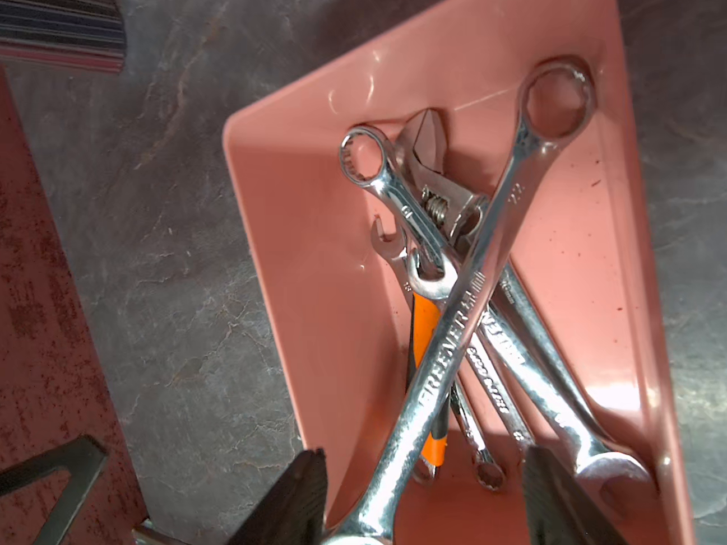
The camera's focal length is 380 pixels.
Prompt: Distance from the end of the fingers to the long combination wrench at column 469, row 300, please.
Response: 9.2 cm

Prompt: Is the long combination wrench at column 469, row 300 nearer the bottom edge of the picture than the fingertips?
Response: no

